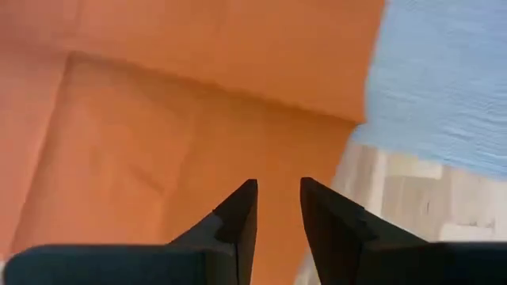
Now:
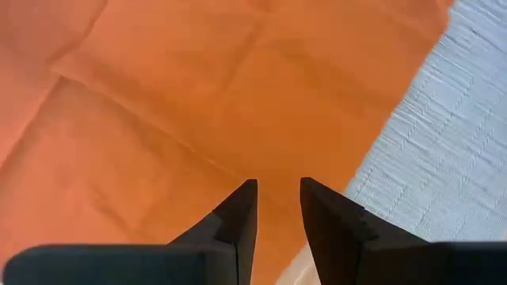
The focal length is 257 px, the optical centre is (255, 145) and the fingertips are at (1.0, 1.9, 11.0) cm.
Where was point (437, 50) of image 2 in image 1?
out of view
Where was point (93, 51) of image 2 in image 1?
[89, 30]
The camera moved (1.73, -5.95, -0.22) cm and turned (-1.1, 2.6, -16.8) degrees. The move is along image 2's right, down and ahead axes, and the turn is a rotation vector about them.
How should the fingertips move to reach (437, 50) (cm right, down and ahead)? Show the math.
Same point in image 1: out of view, so can't triangulate
Estimated depth ≈ 20.1 cm
Right of the camera ≈ 14.4 cm
Down from the camera ≈ -7.5 cm
Offset = (right, down, depth) − fingertips = (14.4, -7.5, 20.1) − (1.0, 1.9, 11.0) = (13.4, -9.4, 9.1) cm
Between the fingers? no
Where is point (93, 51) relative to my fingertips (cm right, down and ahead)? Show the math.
Same point in image 1: (89, 30)
Lens distortion: small
With the camera's turn undone = (89, 30) rotated by (1.1, -2.6, 16.8) degrees = (113, -26)
Disparity in y = -26 − 51 = -77 px
Pixels from centre = -26 − 145 = -171 px
Depth = (focal length × move down − pixels from centre × move ahead) ÷ disparity = (257 × (-5.95) − (-171) × (-0.22)) ÷ (-77) = (-1529.15 − 37.62) ÷ (-77) = -1566.77 ÷ (-77) = 20.3 cm
Right of the camera ≈ -13.0 cm
Down from the camera ≈ -7.5 cm
Offset = (right, down, depth) − fingertips = (-13.0, -7.5, 20.3) − (1.0, 1.9, 11.0) = (-14.0, -9.4, 9.3) cm
Between the fingers? no
